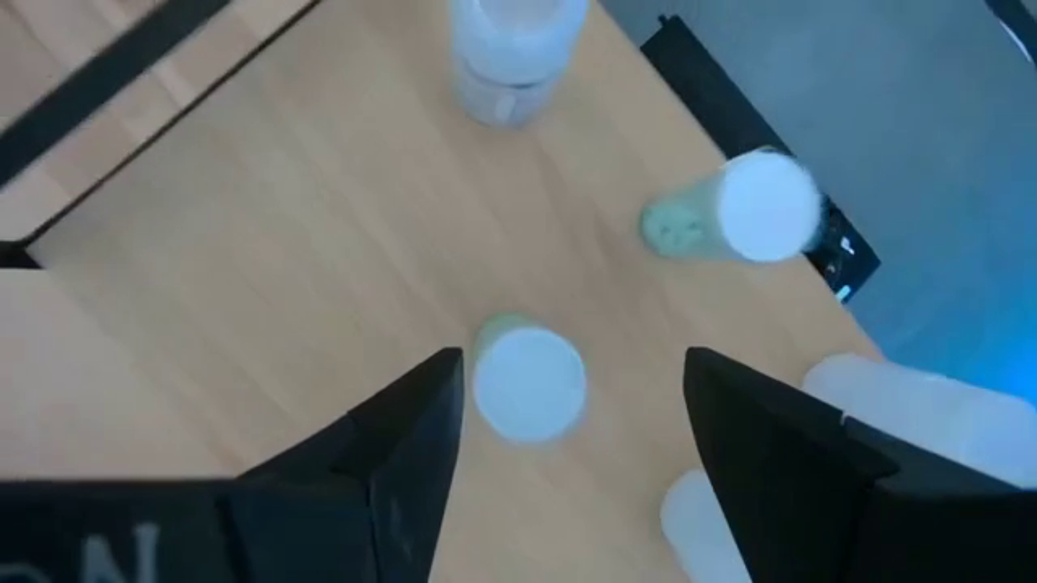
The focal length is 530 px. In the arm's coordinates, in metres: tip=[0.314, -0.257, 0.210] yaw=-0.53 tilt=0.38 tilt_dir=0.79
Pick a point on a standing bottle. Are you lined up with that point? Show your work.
Standing bottle: at (529, 382)
Where the gripper would land: (558, 371)
Error right in the image ≈ -0.007 m
Error up in the image ≈ -0.003 m
Image right, in the arm's axes = (cos(yaw), sin(yaw)) = (cos(-0.53), sin(-0.53)) = (0.863, -0.506)
Image up, in the arm's axes = (-sin(yaw), cos(yaw)) = (0.506, 0.863)
Move = error right × image right + error up × image up = -0.007 × (0.863, -0.506) + (-0.003) × (0.506, 0.863) = (-0.008, 0.001) m
Goal = tip + move = (0.314, -0.257) + (-0.008, 0.001) = (0.306, -0.256) m
Length of the move = √((-0.008)² + 0.001²) = 0.008 m
Lined up (within 0.02 m)? 0.008 < 0.02, so yes
